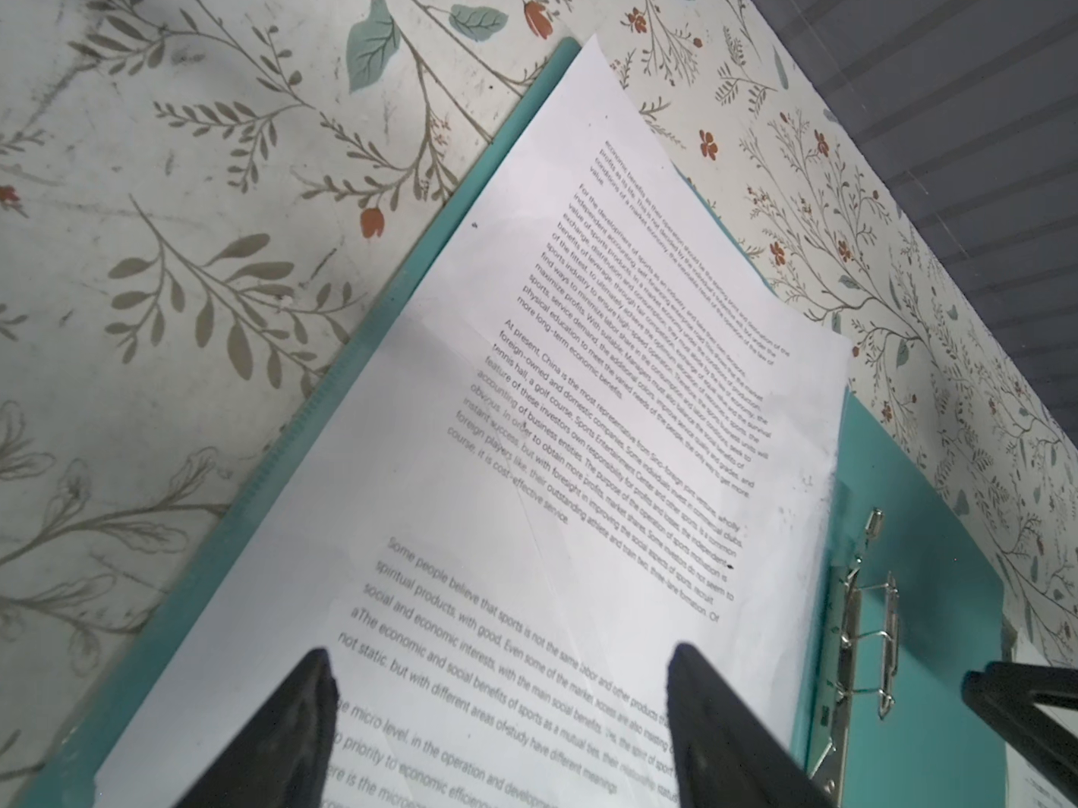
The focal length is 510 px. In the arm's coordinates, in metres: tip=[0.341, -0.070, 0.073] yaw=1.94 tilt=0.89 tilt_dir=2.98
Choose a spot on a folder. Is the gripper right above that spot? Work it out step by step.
Folder: pixel (921, 783)
Spot straight below the gripper: (380, 632)
Error right in the image ≈ 0.313 m
Error up in the image ≈ -0.098 m
Image right, in the arm's axes = (cos(yaw), sin(yaw)) = (cos(1.94), sin(1.94)) = (-0.361, 0.933)
Image up, in the arm's axes = (-sin(yaw), cos(yaw)) = (-0.933, -0.361)
Move = error right * image right + error up * image up = 0.313 * (-0.361, 0.933) + (-0.098) * (-0.933, -0.361) = (-0.022, 0.327) m
Goal = tip + move = (0.341, -0.070) + (-0.022, 0.327) = (0.319, 0.257) m
Distance to move = sqrt((-0.022)^2 + 0.327^2) = 0.328 m
Lined up (within 0.02 m)? 0.328 >= 0.02, so no
